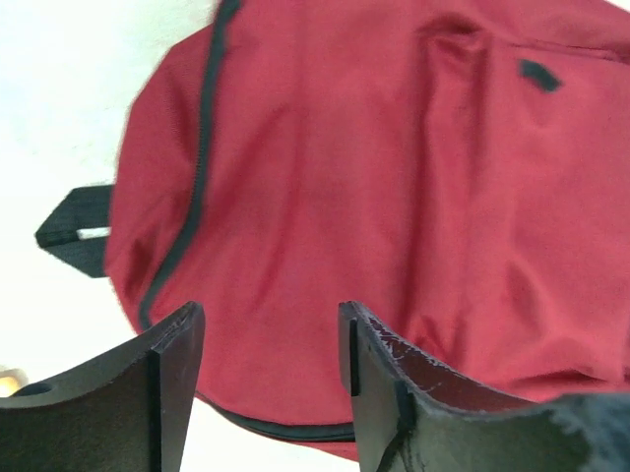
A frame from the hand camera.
Q: In this picture, how far from the camera is the spot at (x=81, y=300)?
A: 254mm
Q: The spot at (x=409, y=128) — depth?
A: 254mm
Q: I'm trying to tell which is farther from the camera, the spot at (x=597, y=366) or the spot at (x=210, y=306).
A: the spot at (x=597, y=366)
Q: What's the depth to the spot at (x=57, y=184)?
A: 243mm
Q: is the spot at (x=72, y=249) closer than 500mm to the camera
Yes or no?
A: yes
Q: So how far is the spot at (x=210, y=306) from the spot at (x=72, y=249)?
A: 96mm
